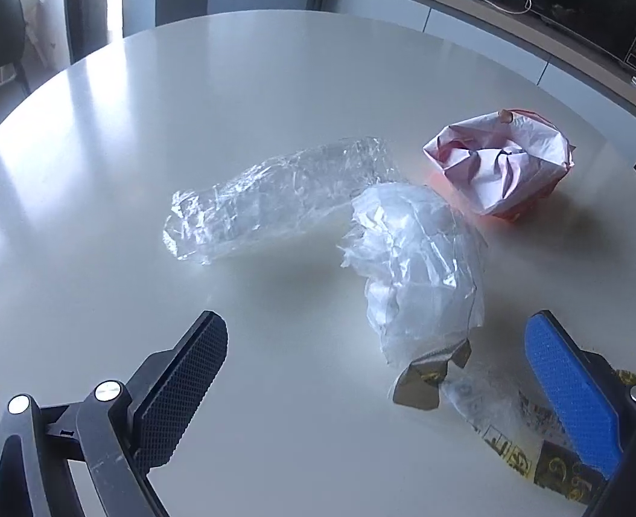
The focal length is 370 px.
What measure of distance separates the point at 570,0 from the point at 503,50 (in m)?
0.304

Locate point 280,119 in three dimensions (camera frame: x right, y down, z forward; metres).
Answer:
(-0.035, -0.119, 0.306)

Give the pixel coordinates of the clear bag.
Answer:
(419,268)

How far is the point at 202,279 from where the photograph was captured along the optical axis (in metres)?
0.201

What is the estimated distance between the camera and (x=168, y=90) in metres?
0.320

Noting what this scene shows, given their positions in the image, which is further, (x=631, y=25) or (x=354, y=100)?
(x=631, y=25)

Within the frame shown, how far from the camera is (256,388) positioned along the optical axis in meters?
0.169

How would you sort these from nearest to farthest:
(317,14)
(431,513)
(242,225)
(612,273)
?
(431,513), (242,225), (612,273), (317,14)

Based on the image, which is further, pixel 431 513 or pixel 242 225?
pixel 242 225

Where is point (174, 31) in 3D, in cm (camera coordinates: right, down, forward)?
(-21.4, -30.3, 41.8)

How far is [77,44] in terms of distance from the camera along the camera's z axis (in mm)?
1377

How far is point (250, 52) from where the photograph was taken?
39.1cm

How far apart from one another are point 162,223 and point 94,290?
6.3 cm

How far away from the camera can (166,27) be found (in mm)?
426

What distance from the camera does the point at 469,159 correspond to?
24.1 cm

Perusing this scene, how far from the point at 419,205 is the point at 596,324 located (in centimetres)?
17.2

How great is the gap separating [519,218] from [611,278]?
99 mm

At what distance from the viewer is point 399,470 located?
0.150 meters
